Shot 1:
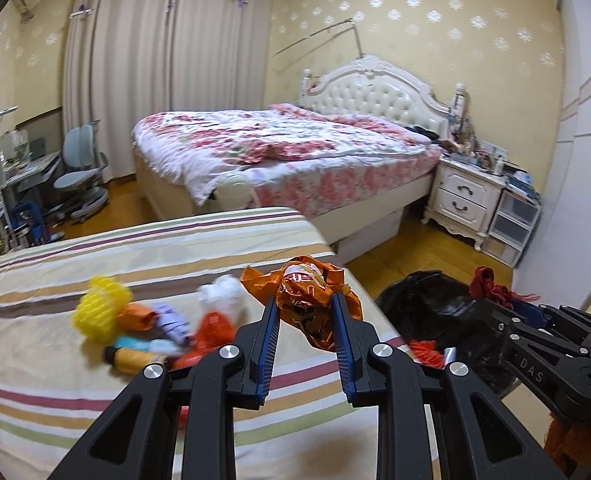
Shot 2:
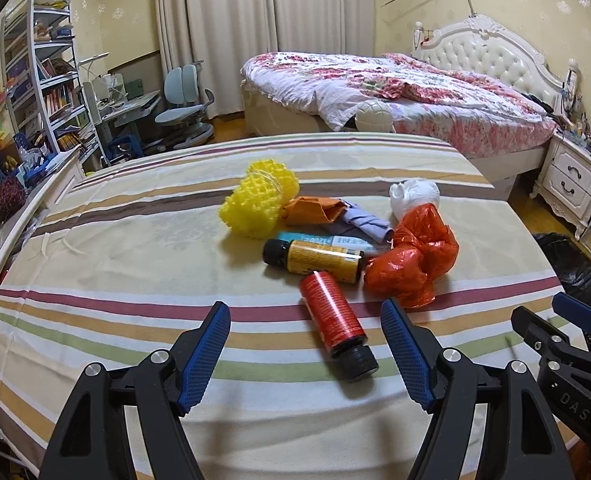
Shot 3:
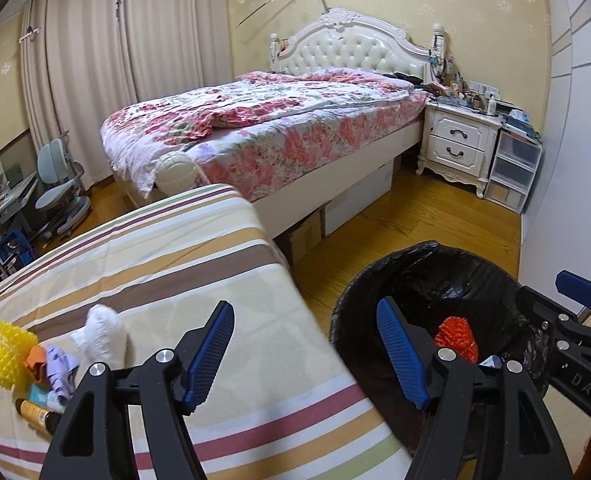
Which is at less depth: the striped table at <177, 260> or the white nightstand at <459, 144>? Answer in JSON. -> {"result": "striped table"}
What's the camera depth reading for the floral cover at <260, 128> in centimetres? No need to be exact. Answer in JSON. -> {"result_cm": 65}
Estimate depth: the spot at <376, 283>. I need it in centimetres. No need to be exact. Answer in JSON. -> {"result_cm": 30}
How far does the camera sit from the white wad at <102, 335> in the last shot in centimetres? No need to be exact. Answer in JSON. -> {"result_cm": 13}
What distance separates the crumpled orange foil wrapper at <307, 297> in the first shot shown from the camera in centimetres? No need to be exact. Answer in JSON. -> {"result_cm": 11}
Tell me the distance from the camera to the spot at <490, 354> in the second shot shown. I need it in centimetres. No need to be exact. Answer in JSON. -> {"result_cm": 12}
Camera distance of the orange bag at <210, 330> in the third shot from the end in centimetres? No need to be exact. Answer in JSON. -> {"result_cm": 18}
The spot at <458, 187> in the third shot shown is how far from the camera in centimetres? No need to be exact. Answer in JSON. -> {"result_cm": 151}
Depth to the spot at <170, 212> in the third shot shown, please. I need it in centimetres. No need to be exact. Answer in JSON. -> {"result_cm": 30}
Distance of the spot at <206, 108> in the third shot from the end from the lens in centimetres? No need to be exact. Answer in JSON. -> {"result_cm": 255}
